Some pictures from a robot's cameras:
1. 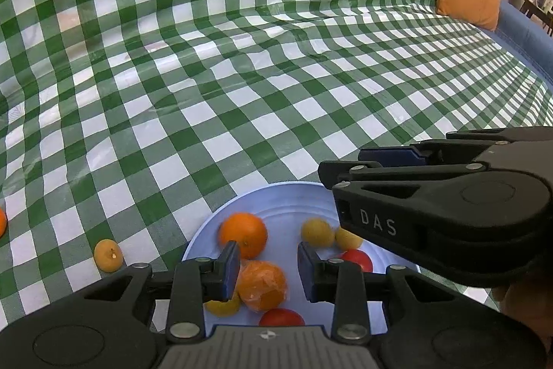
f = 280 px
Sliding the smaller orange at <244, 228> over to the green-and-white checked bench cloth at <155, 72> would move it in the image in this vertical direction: up.
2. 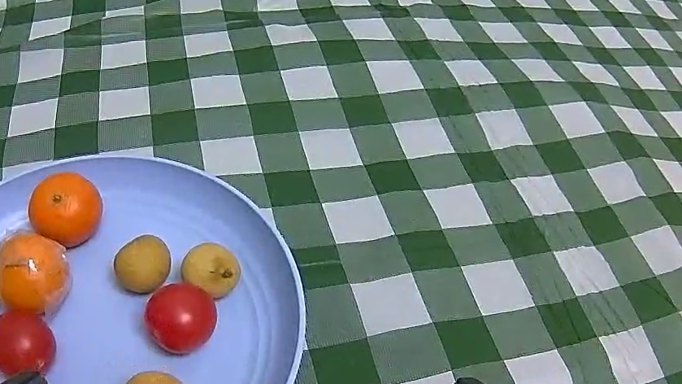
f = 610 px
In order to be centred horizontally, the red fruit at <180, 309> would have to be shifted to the right.
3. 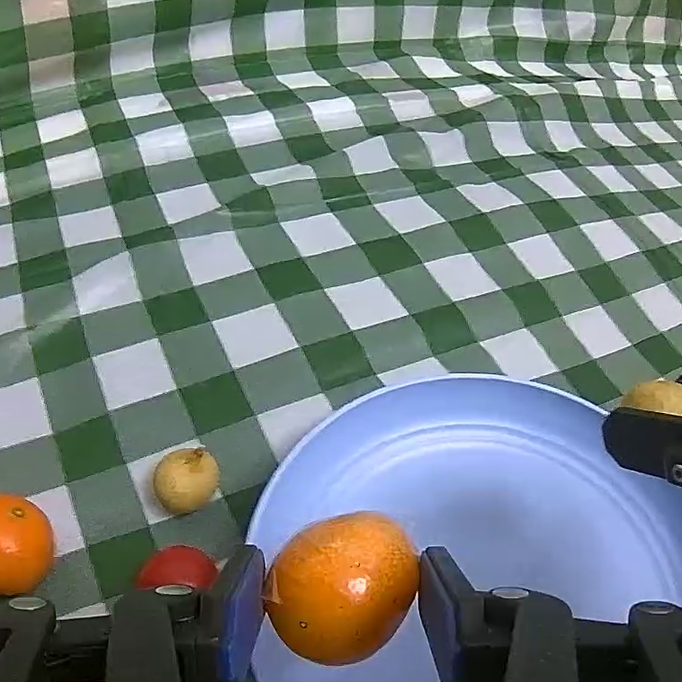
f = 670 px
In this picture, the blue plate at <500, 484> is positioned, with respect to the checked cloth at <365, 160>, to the right.
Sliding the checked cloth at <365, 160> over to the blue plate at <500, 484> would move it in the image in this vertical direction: down.
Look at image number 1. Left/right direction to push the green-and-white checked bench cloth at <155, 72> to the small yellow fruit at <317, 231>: right.
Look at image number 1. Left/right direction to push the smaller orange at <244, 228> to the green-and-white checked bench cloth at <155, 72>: left.
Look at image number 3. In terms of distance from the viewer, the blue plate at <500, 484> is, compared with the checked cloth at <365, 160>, closer.
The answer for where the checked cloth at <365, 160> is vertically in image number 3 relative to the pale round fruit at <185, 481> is up.
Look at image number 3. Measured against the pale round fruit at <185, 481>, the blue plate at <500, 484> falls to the right in the image.
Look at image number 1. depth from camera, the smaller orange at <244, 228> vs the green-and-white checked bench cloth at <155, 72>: closer
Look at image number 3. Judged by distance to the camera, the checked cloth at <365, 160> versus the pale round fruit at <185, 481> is farther.
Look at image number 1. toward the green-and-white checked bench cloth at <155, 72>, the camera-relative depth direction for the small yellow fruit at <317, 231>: farther
